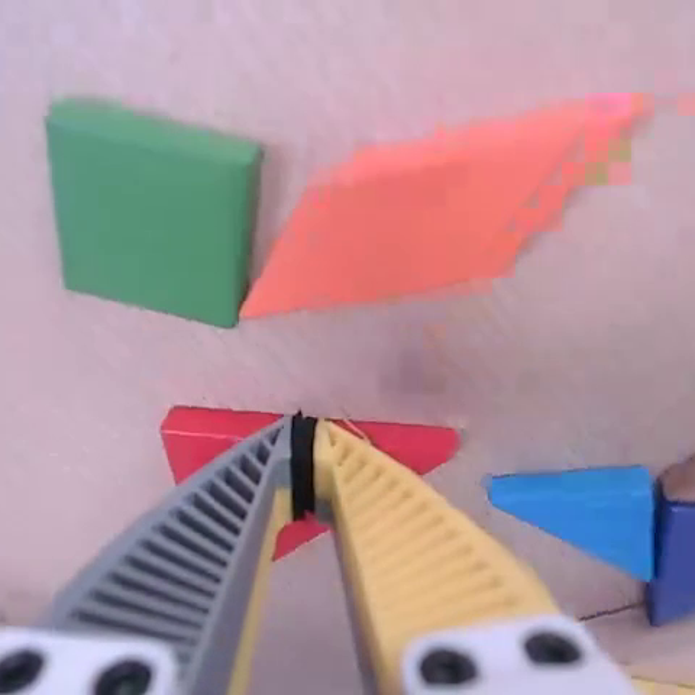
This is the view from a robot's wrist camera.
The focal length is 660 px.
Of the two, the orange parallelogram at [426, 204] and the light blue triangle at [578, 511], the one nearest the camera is the orange parallelogram.
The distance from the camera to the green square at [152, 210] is four inches.
